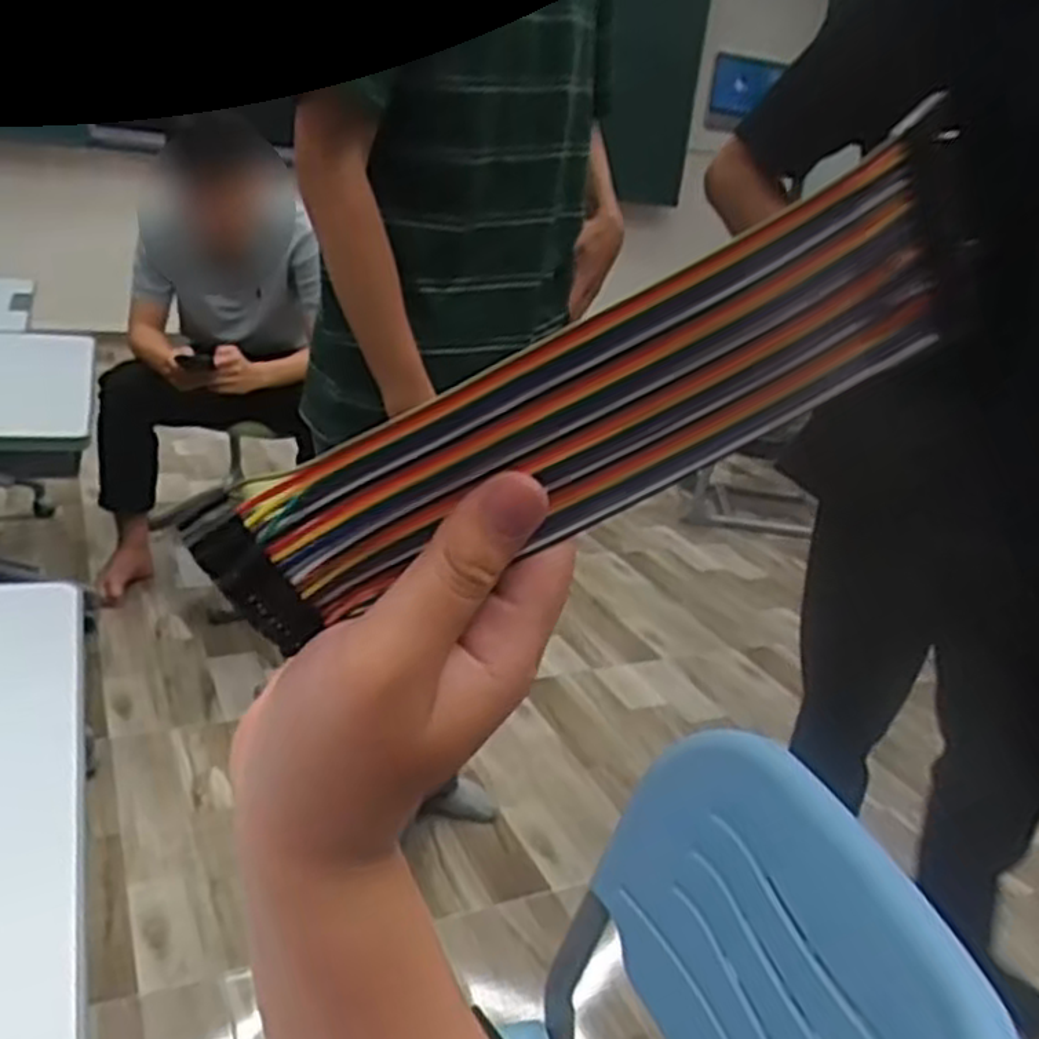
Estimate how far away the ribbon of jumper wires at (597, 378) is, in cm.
24.4
